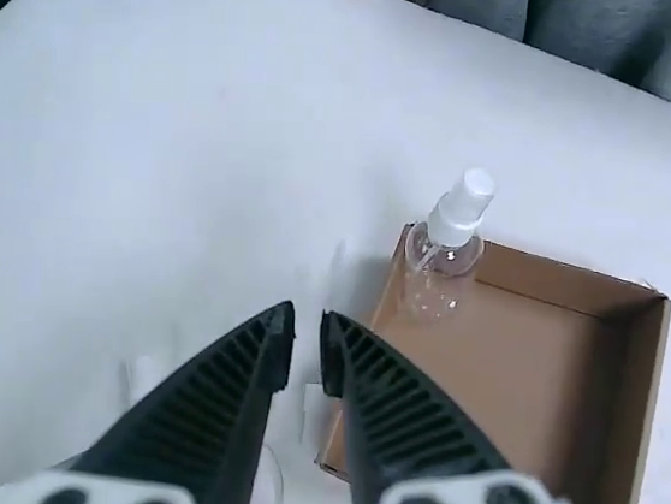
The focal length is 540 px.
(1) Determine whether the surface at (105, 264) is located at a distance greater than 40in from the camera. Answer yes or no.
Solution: no
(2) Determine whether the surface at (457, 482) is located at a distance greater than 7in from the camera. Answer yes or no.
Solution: no
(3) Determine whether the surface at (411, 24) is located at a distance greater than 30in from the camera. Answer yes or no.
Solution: no
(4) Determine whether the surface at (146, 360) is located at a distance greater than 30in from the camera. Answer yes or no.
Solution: no
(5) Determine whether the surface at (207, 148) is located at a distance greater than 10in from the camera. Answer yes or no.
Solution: yes
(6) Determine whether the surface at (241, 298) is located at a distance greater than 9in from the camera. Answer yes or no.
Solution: yes
